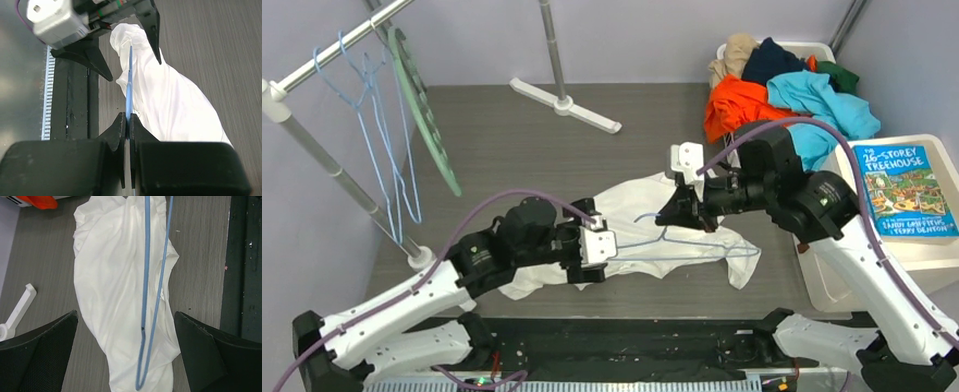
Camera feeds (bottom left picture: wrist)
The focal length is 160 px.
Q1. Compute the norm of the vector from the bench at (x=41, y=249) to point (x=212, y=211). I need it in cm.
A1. 50.6 centimetres

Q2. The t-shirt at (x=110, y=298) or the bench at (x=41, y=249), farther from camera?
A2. the bench

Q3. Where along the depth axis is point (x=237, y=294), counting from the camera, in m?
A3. 0.293 metres

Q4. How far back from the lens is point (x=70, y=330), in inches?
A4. 5.1 inches

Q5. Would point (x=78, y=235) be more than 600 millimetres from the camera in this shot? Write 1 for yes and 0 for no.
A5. 0

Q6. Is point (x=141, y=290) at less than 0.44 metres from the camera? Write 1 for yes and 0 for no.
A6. 1

